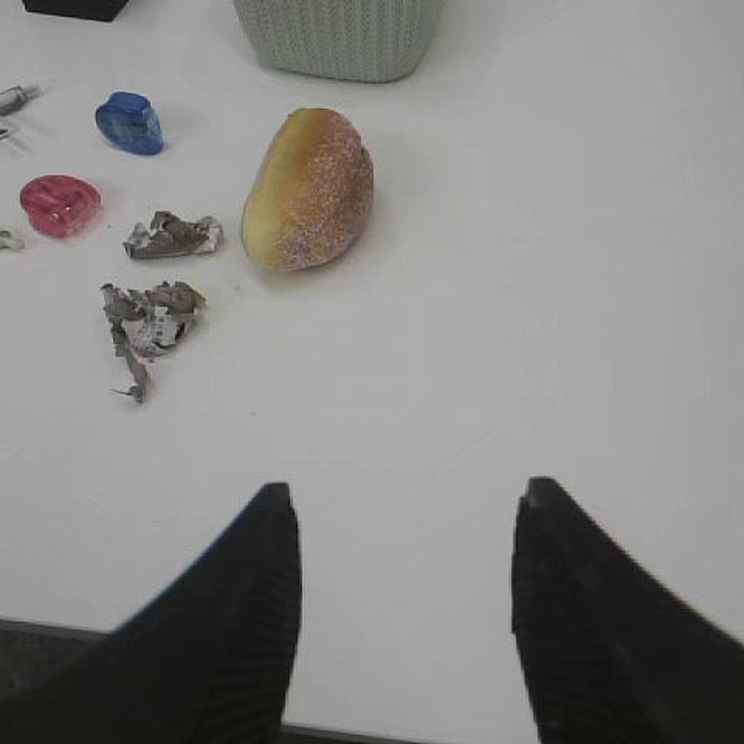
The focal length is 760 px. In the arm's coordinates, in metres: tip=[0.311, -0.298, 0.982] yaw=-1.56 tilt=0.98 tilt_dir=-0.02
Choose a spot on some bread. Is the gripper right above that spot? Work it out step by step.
Bread: at (310, 188)
Going straight down, the gripper lands at: (376, 693)
Error right in the picture ≈ -0.035 m
Error up in the picture ≈ 0.241 m
Picture right, in the arm's axes = (cos(yaw), sin(yaw)) = (cos(-1.56), sin(-1.56)) = (0.011, -1.000)
Picture up, in the arm's axes = (-sin(yaw), cos(yaw)) = (1.000, 0.011)
Move = error right × picture right + error up × picture up = -0.035 × (0.011, -1.000) + 0.241 × (1.000, 0.011) = (0.241, 0.038) m
Target = tip + move = (0.311, -0.298) + (0.241, 0.038) = (0.552, -0.260) m
Distance to move = √(0.241² + 0.038²) = 0.244 m
Lined up (within 0.02 m)? 0.244 ≥ 0.02, so no
